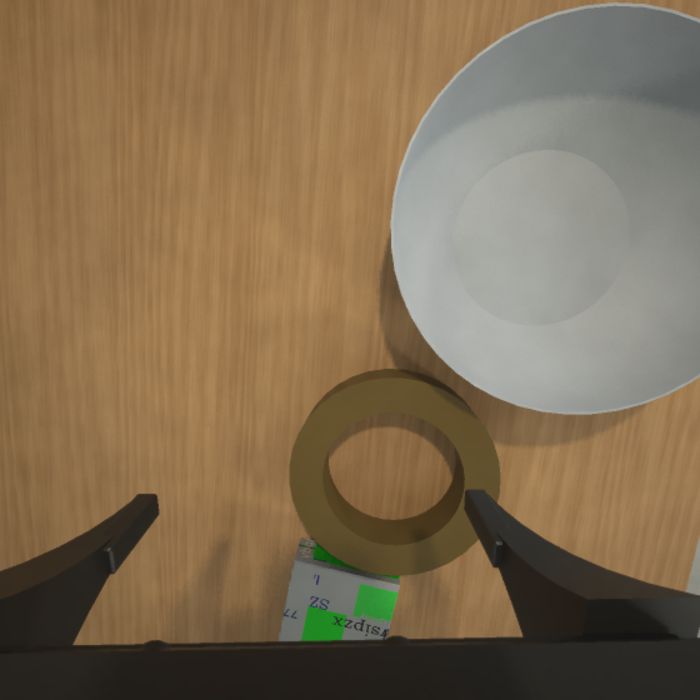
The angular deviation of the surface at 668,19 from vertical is 2 deg.
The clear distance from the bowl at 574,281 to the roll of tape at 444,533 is 0.7 in.
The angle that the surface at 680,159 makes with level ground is 46 deg.
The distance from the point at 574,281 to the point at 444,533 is 6.0 in.
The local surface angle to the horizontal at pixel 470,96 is 64 deg.
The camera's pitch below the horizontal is 80 deg.
